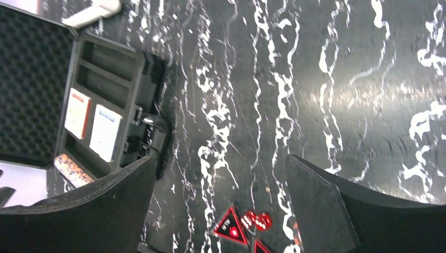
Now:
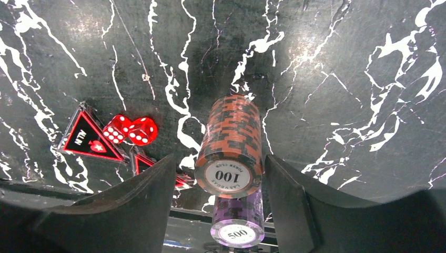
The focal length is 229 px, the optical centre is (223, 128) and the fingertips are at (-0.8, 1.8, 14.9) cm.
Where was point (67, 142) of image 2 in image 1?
[217, 227]
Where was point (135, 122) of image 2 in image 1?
[258, 216]
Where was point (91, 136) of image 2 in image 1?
[232, 224]
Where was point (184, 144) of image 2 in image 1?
[287, 236]
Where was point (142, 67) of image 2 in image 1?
[267, 184]
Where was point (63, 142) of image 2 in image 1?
[215, 227]
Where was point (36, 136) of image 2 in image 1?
[200, 224]
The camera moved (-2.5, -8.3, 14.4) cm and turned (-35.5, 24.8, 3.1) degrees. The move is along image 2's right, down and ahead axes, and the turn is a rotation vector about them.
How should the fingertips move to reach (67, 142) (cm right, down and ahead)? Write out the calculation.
Same point in image 1: (217, 227)
Lens distortion: small
Without the rotation = (217, 227) rotated by (35.5, -24.8, -3.1) degrees = (112, 82)
Shift in y = 82 - 142 = -60 px
Pixels from centre = 82 - 128 = -46 px
Depth = (focal length * move down - pixels from centre * move ahead) / shift = (229 * (-8.3) - (-46) * 14.4) / (-60) = (-1900.7 - (-662.4)) / (-60) = -1238.3 / (-60) = 20.6 cm
Right of the camera ~ -14.2 cm
Down from the camera ~ 1.2 cm
Offset = (right, down, depth) - fingertips = (-14.2, 1.2, 20.6) - (-0.8, 1.8, 14.9) = (-13.4, -0.6, 5.7) cm
Would closing now pinch that exact spot? no
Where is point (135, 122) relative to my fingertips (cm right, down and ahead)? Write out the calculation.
Same point in image 1: (258, 216)
Lens distortion: small
Without the rotation = (258, 216) rotated by (35.5, -24.8, -3.1) degrees = (155, 68)
Shift in y = 68 - 122 = -54 px
Pixels from centre = 68 - 128 = -60 px
Depth = (focal length * move down - pixels from centre * move ahead) / shift = (229 * (-8.3) - (-60) * 14.4) / (-54) = (-1900.7 - (-864)) / (-54) = -1036.7 / (-54) = 19.2 cm
Right of the camera = (x - centre x) * depth / focal length = (135 - 223) * 19.2 / 229 = -7.4 cm
Down from the camera = (y - centre y) * depth / focal length = (122 - 128) * 19.2 / 229 = -0.5 cm
Offset = (right, down, depth) - fingertips = (-7.4, -0.5, 19.2) - (-0.8, 1.8, 14.9) = (-6.6, -2.3, 4.3) cm
Would closing now pinch that exact spot? no
